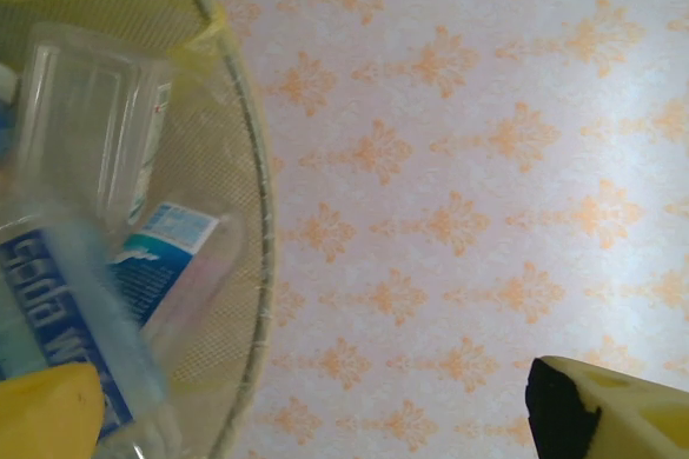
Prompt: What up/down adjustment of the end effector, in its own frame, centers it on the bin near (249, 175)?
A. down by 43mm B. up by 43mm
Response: A

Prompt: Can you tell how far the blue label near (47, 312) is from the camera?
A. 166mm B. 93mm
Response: A

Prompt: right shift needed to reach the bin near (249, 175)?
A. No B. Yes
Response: A

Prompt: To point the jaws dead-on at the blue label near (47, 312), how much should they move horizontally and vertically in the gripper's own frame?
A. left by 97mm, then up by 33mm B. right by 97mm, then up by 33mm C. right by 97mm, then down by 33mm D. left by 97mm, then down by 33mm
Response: D

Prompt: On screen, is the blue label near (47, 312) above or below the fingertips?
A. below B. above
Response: B

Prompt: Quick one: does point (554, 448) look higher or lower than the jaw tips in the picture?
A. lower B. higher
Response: A

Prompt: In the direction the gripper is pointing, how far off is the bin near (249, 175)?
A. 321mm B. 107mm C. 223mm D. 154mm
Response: C

